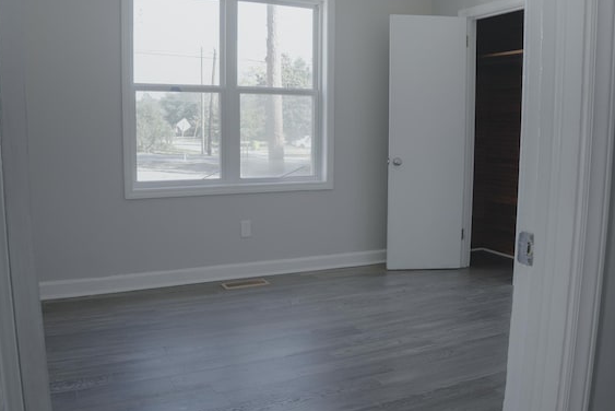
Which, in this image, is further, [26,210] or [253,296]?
[253,296]

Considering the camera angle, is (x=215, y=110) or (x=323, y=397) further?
(x=215, y=110)

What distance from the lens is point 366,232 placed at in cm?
528

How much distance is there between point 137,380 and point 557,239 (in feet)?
7.14

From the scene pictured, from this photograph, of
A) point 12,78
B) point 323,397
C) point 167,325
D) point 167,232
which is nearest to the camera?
point 12,78

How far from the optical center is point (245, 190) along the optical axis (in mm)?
4727

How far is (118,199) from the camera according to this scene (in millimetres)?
4290

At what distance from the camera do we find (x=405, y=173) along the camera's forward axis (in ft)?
16.6

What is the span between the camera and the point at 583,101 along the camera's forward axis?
1.17m

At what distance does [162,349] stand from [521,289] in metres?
2.34

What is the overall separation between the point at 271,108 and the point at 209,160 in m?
0.66

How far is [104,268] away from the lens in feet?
14.1

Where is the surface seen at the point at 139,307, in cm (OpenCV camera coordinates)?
(-110, 67, 395)

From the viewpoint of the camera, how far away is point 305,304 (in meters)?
4.07

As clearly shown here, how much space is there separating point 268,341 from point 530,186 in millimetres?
2320

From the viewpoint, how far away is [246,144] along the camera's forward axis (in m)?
4.78

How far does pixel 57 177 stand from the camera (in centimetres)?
407

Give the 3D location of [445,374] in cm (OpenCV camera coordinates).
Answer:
(66, 81, 292)

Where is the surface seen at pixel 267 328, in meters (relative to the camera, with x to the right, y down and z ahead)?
(-0.24, 0.72, 3.57)

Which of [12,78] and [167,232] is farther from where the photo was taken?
[167,232]

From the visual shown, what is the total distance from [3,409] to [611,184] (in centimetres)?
115

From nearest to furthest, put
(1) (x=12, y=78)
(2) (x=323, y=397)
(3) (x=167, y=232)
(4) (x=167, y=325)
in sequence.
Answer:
1. (1) (x=12, y=78)
2. (2) (x=323, y=397)
3. (4) (x=167, y=325)
4. (3) (x=167, y=232)

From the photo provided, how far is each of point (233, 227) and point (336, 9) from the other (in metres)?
1.94
